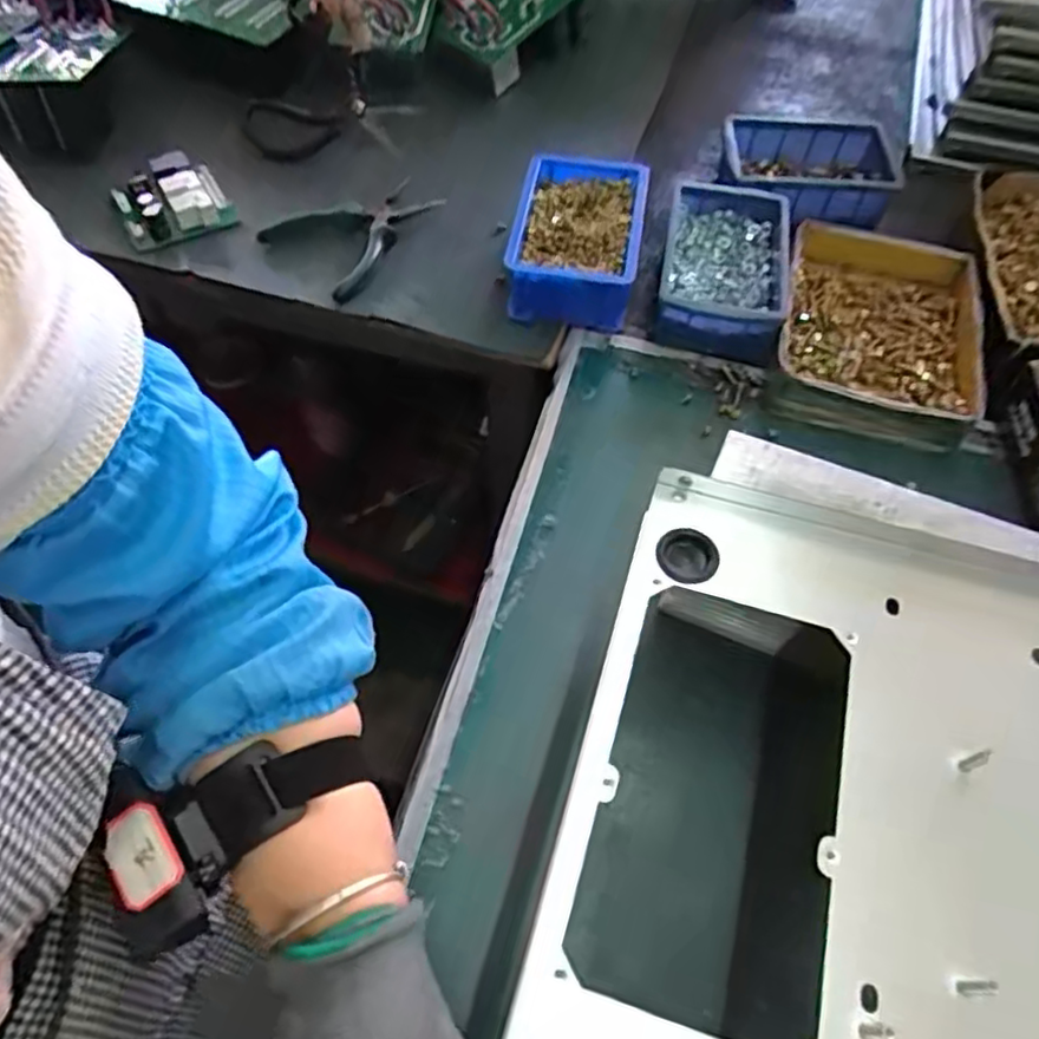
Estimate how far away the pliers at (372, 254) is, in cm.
64.9
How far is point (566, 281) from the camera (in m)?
0.590
